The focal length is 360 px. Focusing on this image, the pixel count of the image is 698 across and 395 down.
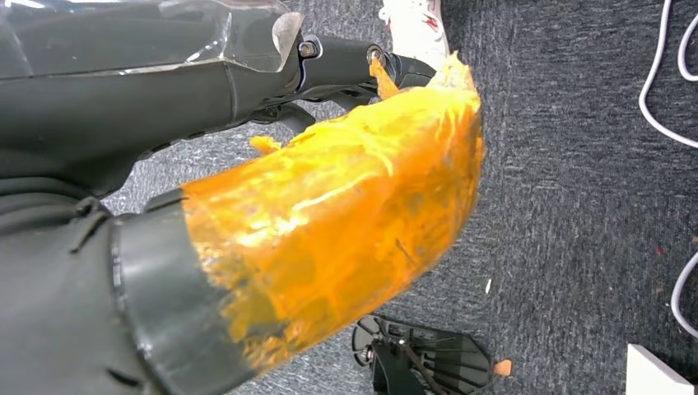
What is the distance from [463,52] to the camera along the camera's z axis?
0.654 m

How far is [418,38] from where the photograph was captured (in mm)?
616

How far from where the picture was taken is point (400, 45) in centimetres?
62.8
